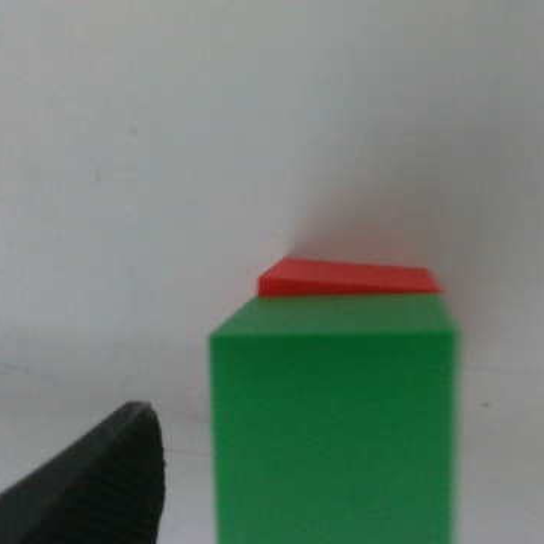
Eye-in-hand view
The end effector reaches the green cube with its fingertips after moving 0.2 inches to the left, 0.3 inches up and 0.7 inches forward.
